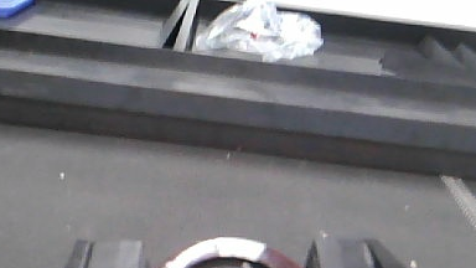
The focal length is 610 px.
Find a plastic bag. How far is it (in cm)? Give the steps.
Position in the image: (249, 26)
Edge pixels: (212, 23), (321, 40)
Apparent size = sqrt((321 - 212)**2 + (40 - 23)**2) = 110 px
Actual size ~ 27.2 cm
Depth = focal length * actual size / apparent size = 610 * 27.2 / 110 = 150.8 cm
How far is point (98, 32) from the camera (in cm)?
149.3
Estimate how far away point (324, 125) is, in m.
0.783
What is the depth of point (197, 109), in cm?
78.0
